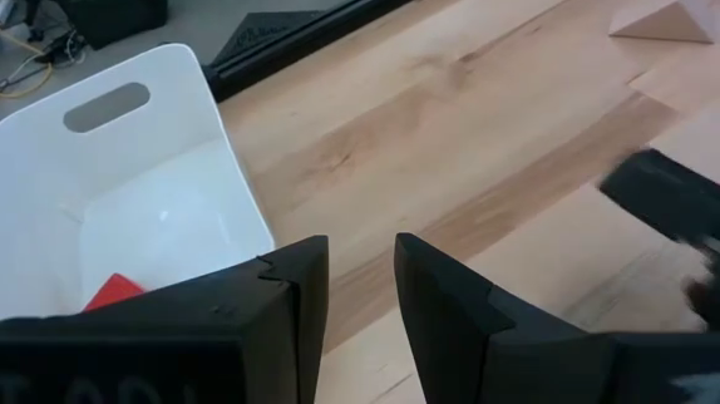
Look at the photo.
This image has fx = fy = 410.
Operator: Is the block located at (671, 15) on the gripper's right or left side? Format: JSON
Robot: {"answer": "right"}
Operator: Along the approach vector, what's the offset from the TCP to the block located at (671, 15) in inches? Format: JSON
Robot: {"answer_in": 7.4}
